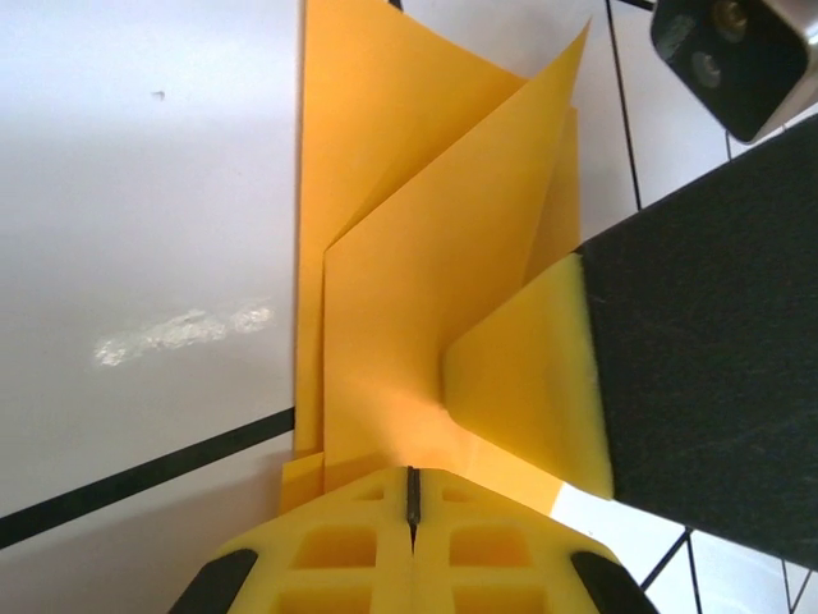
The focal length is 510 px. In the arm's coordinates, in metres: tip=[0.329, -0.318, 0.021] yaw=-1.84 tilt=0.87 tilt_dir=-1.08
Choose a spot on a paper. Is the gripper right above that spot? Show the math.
Paper: at (384, 256)
Going straight down, the gripper lands at: (375, 482)
Gap right in the image ≈ 0.000 m
Gap up in the image ≈ 0.047 m
Image right, in the arm's axes = (cos(yaw), sin(yaw)) = (cos(-1.84), sin(-1.84)) = (-0.266, -0.964)
Image up, in the arm's axes = (-sin(yaw), cos(yaw)) = (0.964, -0.266)
Move = gap right × image right + gap up × image up = 0.000 × (-0.266, -0.964) + 0.047 × (0.964, -0.266) = (0.045, -0.013) m
New position = tip + move = (0.329, -0.318) + (0.045, -0.013) = (0.374, -0.331) m
Distance to move = √(0.045² + (-0.013)²) = 0.047 m
Lined up (within 0.02 m)? 0.047 ≥ 0.02, so no
